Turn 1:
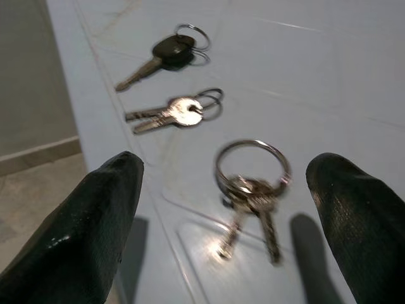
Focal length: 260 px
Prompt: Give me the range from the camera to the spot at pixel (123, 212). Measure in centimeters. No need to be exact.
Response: around 8 cm

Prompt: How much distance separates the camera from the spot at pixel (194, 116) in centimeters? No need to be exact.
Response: around 17 cm

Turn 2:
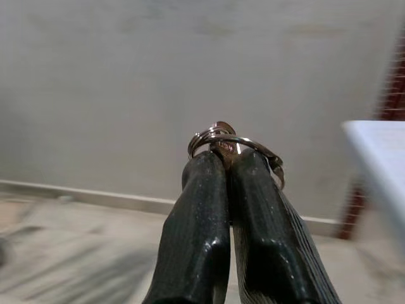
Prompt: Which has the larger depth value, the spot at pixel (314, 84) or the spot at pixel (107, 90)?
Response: the spot at pixel (107, 90)

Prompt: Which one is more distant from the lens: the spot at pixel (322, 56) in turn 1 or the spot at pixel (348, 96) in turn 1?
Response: the spot at pixel (322, 56) in turn 1

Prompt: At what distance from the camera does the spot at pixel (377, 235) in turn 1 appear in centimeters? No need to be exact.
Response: around 6 cm

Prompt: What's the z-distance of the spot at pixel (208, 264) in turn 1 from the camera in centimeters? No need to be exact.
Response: around 11 cm

